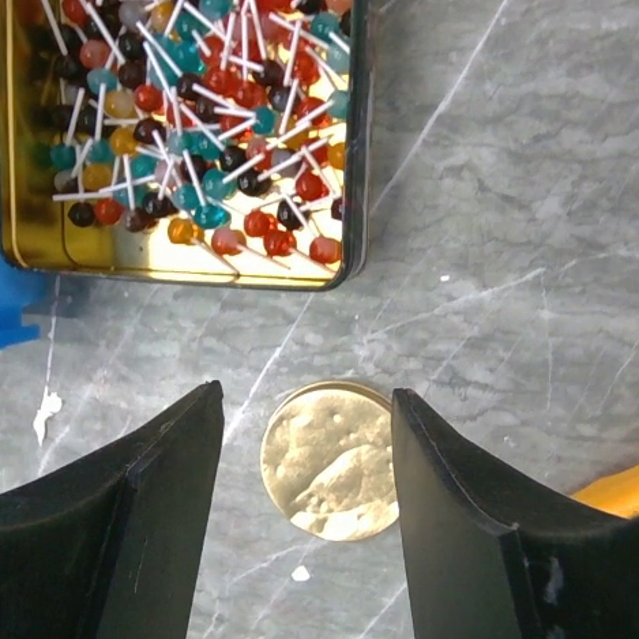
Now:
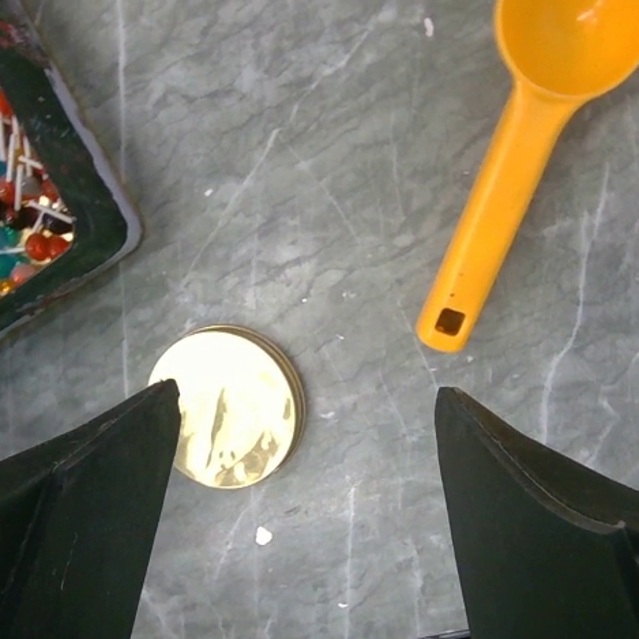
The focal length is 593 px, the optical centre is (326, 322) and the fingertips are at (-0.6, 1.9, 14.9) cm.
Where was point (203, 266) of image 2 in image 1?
[397, 335]
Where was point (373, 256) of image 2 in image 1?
[552, 426]
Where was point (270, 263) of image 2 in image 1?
[459, 373]
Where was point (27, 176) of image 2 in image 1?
[291, 159]
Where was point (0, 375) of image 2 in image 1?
[136, 299]
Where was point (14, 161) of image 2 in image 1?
[290, 143]
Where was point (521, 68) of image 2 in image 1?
out of view
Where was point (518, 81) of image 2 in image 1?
out of view
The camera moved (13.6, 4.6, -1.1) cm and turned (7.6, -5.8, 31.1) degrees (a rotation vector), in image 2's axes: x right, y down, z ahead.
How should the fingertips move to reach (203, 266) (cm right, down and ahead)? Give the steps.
Same point in image 1: (397, 335)
Lens distortion: small
Corrected for the turn = (397, 335) rotated by (-7.6, 5.8, -31.1) degrees = (474, 356)
Disparity in x = 474 - 203 = 271 px
Pixels from centre = 474 - 326 = 148 px
Depth = (focal length * move right - pixels from centre * move ahead) / disparity = (593 * 13.6 - 148 * (-1.1)) / 271 = (8064.8 - (-162.8)) / 271 = 8227.6 / 271 = 30.4 cm
Right of the camera = (x - centre x) * depth / focal length = (203 - 326) * 30.4 / 593 = -6.3 cm
Down from the camera = (y - centre y) * depth / focal length = (266 - 322) * 30.4 / 593 = -2.9 cm
Offset = (right, down, depth) - fingertips = (-6.3, -2.9, 30.4) - (-0.6, 1.9, 14.9) = (-5.7, -4.8, 15.5) cm
Would closing now pinch that exact spot? no
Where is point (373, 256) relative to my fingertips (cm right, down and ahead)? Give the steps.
Same point in image 1: (552, 426)
Lens distortion: small
Corrected for the turn = (552, 426) rotated by (-7.6, 5.8, -31.1) degrees = (671, 353)
Disparity in x = 671 - 373 = 298 px
Pixels from centre = 671 - 326 = 345 px
Depth = (focal length * move right - pixels from centre * move ahead) / disparity = (593 * 13.6 - 345 * (-1.1)) / 298 = (8064.8 - (-379.5)) / 298 = 8444.3 / 298 = 28.3 cm
Right of the camera = (x - centre x) * depth / focal length = (373 - 326) * 28.3 / 593 = 2.2 cm
Down from the camera = (y - centre y) * depth / focal length = (256 - 322) * 28.3 / 593 = -3.1 cm
Offset = (right, down, depth) - fingertips = (2.2, -3.1, 28.3) - (-0.6, 1.9, 14.9) = (2.8, -5.0, 13.4) cm
Would closing now pinch that exact spot? no
